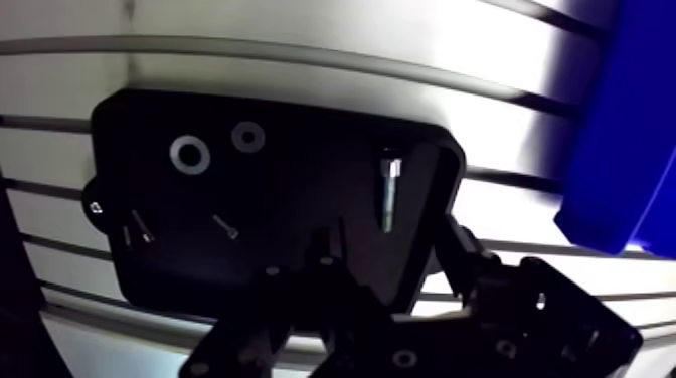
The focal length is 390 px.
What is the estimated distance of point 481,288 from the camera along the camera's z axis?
0.358ft

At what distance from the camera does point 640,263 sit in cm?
25.7

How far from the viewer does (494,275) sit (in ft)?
0.39

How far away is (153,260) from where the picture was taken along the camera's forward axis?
0.766ft

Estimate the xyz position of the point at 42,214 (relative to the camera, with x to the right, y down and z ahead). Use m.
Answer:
(-0.207, 0.016, 0.229)

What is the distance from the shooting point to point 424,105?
0.637 feet

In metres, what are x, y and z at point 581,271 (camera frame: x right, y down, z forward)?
(0.209, 0.064, 0.257)

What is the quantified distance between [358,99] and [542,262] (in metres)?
0.12

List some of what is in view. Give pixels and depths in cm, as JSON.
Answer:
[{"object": "black tray", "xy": [273, 196], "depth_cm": 21.4}]

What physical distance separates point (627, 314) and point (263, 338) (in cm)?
38.3

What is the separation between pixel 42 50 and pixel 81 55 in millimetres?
35

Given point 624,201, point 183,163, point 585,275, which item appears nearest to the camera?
point 624,201

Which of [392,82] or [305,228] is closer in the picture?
[392,82]

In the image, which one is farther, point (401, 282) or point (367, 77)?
point (401, 282)

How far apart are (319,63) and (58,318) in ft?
1.00

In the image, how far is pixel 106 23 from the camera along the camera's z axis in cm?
16.7

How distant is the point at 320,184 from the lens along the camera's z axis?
21.0 cm

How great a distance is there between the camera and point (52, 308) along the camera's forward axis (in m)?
0.28
